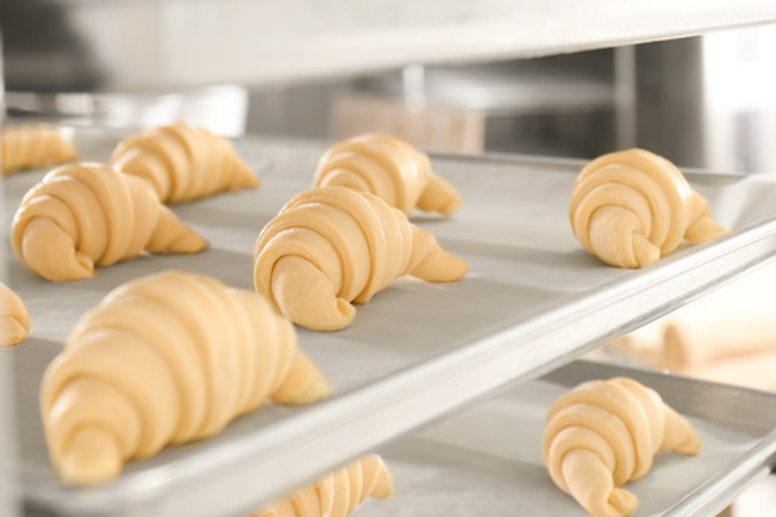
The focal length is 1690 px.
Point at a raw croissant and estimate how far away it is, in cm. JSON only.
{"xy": [165, 371], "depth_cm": 70.0}
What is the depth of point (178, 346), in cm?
70.2
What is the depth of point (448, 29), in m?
0.688
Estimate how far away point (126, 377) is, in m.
0.692
